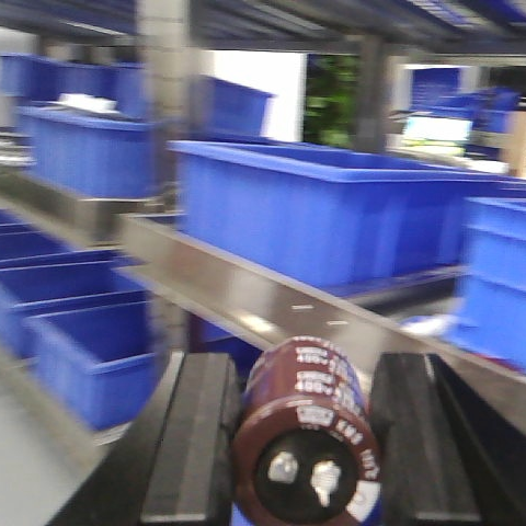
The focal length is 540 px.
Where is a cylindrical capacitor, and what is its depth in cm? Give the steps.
Pixel: (305, 443)
Edges: (238, 431), (370, 431)
Size in the image = 370 - 238 = 132 px
Actual size ≈ 2.6 cm
Depth = focal length * actual size / size in the image = 540 * 2.6 / 132 = 10.6 cm
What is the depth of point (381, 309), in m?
0.726
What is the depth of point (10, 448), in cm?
158.3
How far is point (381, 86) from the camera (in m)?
1.439
